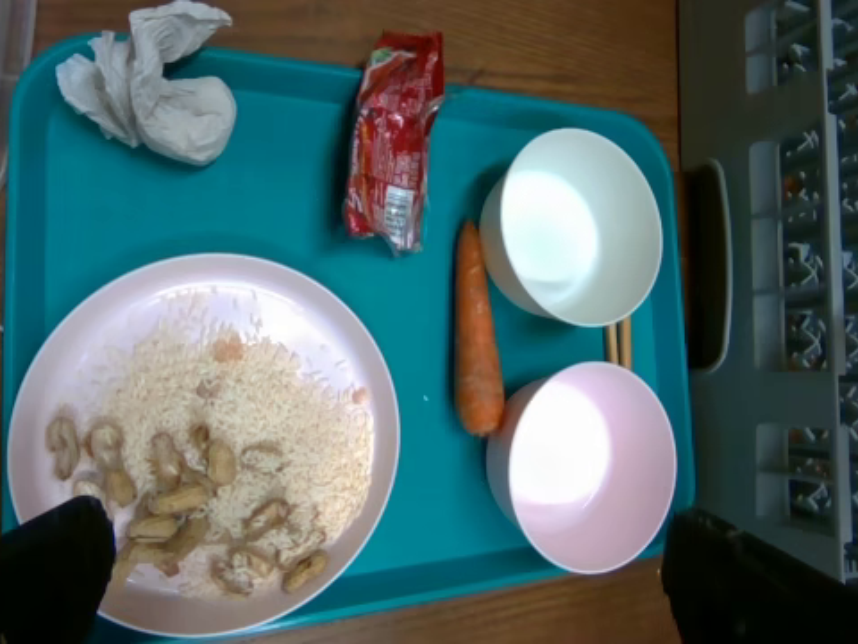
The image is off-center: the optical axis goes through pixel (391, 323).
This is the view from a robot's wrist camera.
**From the gripper's fingertips, what is the position of the red crinkled snack wrapper, in m? Axes: x forward, y left, z up.**
(0.242, -0.008, 0.171)

